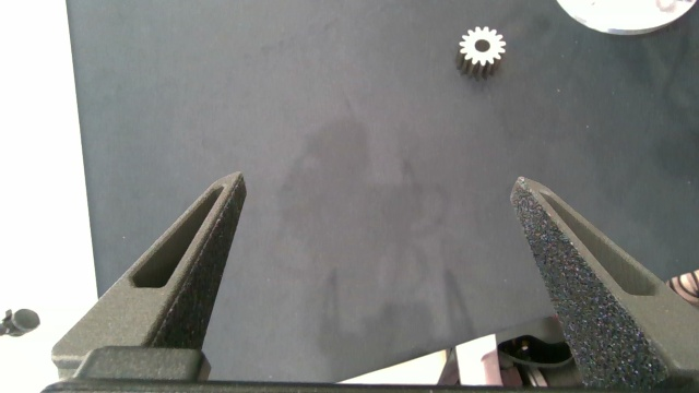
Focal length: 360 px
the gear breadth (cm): 4.0
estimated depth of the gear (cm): 34.9
